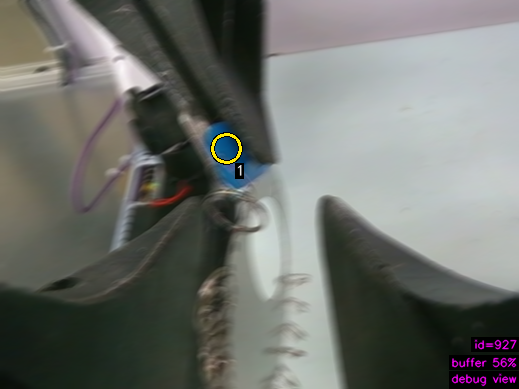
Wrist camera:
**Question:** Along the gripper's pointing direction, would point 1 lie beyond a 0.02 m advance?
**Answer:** No.

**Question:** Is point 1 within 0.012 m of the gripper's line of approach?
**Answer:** No.

